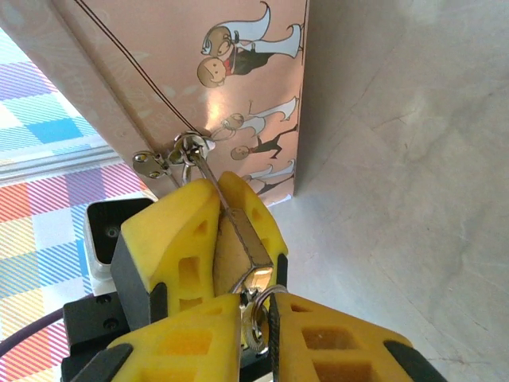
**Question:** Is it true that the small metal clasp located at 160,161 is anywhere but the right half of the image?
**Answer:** yes

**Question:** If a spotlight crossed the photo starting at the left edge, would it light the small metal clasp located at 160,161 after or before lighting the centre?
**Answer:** before

